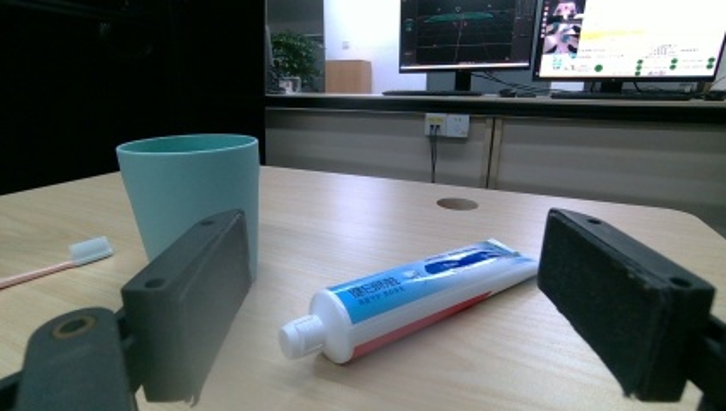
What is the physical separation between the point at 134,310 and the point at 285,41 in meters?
2.287

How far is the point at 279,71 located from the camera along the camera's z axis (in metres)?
2.114

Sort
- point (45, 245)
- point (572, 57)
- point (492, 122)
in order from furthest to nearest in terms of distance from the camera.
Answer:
1. point (572, 57)
2. point (492, 122)
3. point (45, 245)

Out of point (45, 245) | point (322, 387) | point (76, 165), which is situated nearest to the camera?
point (322, 387)

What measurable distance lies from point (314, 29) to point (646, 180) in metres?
2.089

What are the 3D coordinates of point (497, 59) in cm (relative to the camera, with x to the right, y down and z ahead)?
(59.9, -64.7, 164.5)

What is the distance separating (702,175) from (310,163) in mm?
1443

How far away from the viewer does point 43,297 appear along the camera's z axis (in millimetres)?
250

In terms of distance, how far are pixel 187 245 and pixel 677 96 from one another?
160.2 centimetres

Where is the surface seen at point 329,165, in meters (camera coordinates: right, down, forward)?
(-0.147, -0.178, 1.678)

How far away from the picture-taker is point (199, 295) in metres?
0.070

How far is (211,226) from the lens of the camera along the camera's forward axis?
3.36 inches

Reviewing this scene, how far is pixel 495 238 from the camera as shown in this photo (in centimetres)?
34.8

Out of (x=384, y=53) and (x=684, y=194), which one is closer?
(x=684, y=194)

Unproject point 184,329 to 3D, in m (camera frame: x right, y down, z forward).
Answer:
(-0.031, 0.022, 0.064)

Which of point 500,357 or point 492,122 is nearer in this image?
point 500,357

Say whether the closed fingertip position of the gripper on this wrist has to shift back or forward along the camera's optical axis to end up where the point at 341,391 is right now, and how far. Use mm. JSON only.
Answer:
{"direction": "forward", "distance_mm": 62}

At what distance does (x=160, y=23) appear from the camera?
1278 millimetres

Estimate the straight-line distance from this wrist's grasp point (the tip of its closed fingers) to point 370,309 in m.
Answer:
0.086

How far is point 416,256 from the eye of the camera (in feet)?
1.025

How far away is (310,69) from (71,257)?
210.1 centimetres

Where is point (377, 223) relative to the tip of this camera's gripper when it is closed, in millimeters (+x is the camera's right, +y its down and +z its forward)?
(7, 13, 273)

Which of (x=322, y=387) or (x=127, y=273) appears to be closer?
(x=322, y=387)

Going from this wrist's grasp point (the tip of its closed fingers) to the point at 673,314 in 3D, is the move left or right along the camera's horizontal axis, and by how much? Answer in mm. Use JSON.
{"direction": "right", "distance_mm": 40}

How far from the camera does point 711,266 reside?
0.298 m

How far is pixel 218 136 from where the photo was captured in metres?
0.285

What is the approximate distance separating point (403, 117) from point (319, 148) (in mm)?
411
